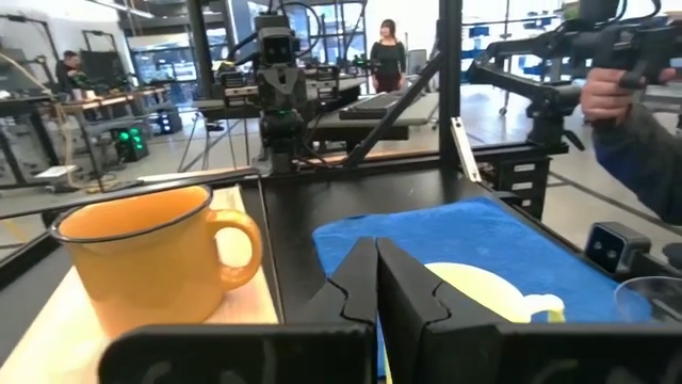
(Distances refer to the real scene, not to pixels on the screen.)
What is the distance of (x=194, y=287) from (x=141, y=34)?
5099mm

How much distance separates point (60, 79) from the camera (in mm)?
3431

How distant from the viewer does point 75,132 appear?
3501 millimetres

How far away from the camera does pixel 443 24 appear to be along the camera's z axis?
0.66 m

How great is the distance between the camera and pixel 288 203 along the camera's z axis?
1.994ft

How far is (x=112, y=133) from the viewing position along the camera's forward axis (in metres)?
3.65

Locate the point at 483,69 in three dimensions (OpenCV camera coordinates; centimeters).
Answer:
(33.3, -29.9, 81.8)

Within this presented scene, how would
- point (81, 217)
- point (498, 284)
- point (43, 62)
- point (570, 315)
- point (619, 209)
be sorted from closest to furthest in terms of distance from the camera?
point (498, 284) → point (81, 217) → point (570, 315) → point (619, 209) → point (43, 62)

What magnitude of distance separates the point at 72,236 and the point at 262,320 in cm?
14.9

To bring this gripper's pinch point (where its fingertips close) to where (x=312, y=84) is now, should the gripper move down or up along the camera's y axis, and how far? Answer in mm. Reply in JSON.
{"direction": "up", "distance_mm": 199}

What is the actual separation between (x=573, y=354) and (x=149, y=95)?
5154mm

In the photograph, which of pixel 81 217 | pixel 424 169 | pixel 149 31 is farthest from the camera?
pixel 149 31

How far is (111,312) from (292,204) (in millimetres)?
371

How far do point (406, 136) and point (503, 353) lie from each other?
35.41 inches

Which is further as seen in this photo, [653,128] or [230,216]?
[653,128]

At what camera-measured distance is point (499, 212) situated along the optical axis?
49.3 centimetres

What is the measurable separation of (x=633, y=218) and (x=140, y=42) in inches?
206.27

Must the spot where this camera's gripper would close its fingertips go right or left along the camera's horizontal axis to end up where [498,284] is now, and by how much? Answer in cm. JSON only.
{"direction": "right", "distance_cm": 8.8}

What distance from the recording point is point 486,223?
18.55 inches

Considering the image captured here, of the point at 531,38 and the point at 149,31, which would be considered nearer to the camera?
the point at 531,38

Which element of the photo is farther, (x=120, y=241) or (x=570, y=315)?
(x=570, y=315)

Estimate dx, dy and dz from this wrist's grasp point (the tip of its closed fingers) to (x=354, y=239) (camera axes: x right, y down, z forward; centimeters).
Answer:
(0.4, 4.0, 35.4)

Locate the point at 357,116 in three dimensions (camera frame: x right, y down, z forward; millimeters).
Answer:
(39, -222, 974)

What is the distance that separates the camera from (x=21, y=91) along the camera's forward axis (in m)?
3.29

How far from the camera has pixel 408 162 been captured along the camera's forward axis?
0.73 meters

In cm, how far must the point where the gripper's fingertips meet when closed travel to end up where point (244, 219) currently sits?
19.3

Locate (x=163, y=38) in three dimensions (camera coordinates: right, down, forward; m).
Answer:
(-2.277, -1.979, 4.325)
